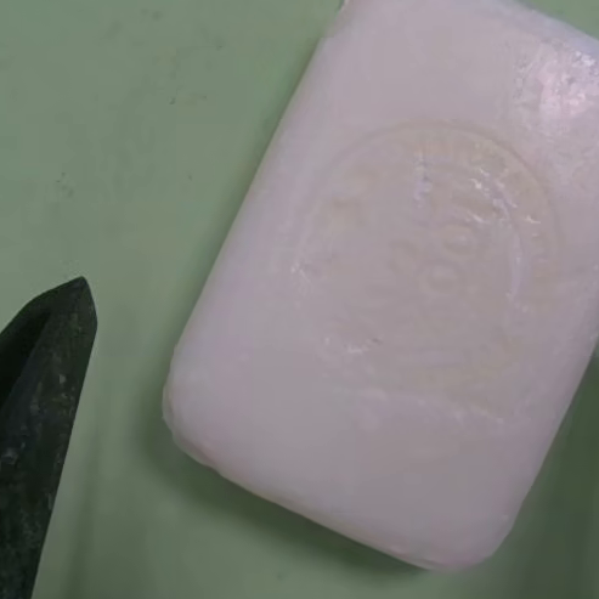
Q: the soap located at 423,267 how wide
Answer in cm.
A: 5.8 centimeters or so.
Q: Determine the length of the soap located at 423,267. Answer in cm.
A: 8.4 centimeters.
